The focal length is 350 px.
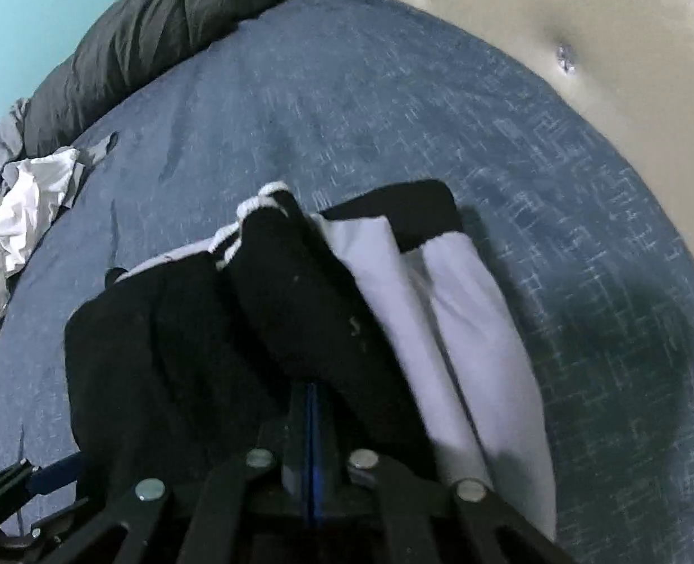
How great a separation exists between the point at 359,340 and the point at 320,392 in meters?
0.019

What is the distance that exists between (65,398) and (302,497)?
34.1cm

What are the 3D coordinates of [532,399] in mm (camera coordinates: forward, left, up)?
(94, -60, -36)

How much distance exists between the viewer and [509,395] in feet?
0.313

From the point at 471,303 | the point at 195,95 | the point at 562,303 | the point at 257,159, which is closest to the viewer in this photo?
the point at 471,303

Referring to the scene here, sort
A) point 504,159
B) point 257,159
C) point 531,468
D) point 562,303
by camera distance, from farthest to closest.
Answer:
point 257,159 → point 504,159 → point 562,303 → point 531,468

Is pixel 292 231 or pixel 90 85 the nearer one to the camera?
pixel 292 231

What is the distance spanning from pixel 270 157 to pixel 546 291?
230mm

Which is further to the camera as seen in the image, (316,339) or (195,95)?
(195,95)

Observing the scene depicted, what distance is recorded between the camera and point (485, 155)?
0.185 metres

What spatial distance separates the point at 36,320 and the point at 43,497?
0.246 m

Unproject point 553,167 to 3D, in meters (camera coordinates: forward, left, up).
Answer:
(0.161, -0.116, 0.065)

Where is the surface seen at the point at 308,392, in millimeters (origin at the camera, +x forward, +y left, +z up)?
(102, 11, -34)

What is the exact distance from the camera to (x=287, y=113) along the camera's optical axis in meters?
0.292

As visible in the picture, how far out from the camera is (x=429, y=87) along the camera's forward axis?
0.229 m

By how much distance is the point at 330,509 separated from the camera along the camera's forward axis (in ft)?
0.206

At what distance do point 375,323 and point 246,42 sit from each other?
0.511m

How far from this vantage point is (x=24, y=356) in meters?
0.309

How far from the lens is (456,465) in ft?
0.293

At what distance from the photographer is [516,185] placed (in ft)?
0.550

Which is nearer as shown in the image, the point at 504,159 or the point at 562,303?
the point at 562,303

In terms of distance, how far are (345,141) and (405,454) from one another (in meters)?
0.223

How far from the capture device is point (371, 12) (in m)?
0.310
